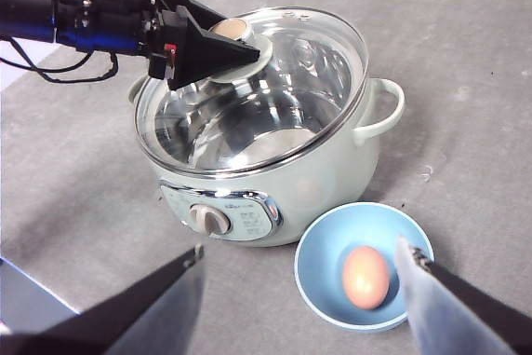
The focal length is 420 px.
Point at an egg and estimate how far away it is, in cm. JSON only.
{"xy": [366, 277], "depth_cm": 36.8}
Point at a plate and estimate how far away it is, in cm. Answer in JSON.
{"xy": [321, 246], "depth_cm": 39.9}
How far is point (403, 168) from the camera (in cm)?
48.4
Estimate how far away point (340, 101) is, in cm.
47.3
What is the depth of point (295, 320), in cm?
39.6
